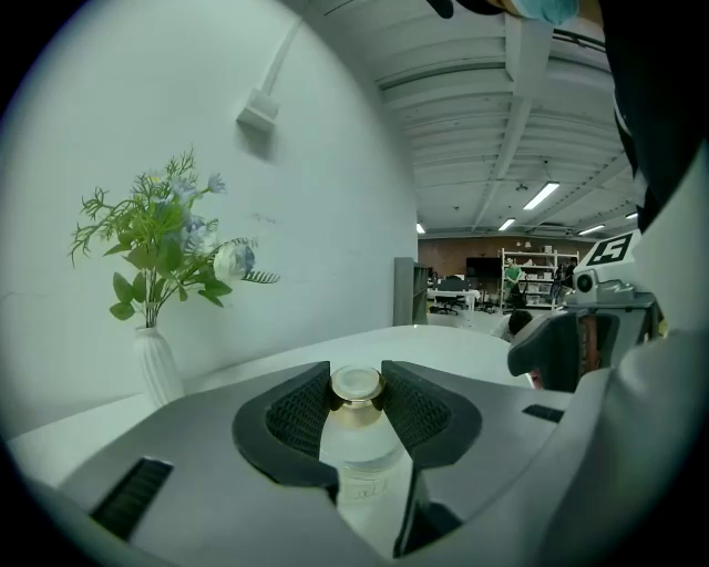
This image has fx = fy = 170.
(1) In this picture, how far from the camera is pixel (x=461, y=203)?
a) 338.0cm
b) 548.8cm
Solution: a
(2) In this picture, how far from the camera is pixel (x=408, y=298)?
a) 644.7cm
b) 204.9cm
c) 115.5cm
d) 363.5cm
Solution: c
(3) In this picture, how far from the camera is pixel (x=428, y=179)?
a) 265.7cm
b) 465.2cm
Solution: a
